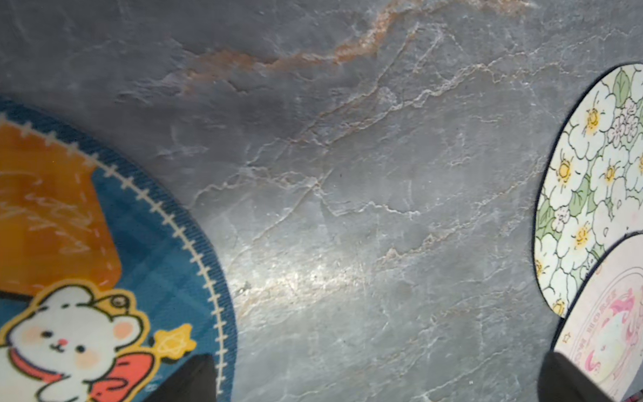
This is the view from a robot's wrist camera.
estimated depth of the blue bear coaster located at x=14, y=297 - 12.1 cm.
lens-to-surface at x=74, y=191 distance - 11.8 cm.
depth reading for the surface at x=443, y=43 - 15.6 cm.
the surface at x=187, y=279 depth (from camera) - 13.9 cm.
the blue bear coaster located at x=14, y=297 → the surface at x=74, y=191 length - 3.3 cm.
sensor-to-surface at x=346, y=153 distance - 15.2 cm.
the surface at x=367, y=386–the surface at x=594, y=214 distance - 19.2 cm.
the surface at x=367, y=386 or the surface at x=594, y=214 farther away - The surface at x=594, y=214.
